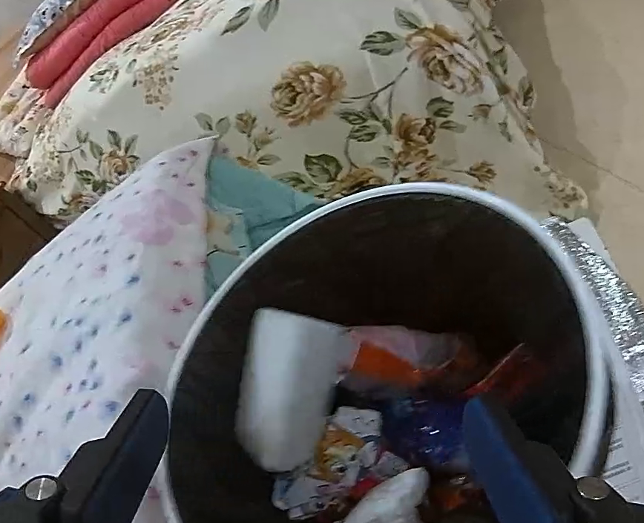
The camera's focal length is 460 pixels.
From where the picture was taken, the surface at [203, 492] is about 19 centimetres away.
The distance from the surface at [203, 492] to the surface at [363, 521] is 8 centimetres.
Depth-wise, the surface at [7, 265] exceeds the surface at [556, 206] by 54 centimetres.
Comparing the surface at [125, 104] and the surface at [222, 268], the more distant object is the surface at [125, 104].
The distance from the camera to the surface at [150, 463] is 10 centimetres.
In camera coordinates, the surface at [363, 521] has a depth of 20 centimetres.
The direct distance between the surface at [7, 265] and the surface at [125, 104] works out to 73 centimetres.
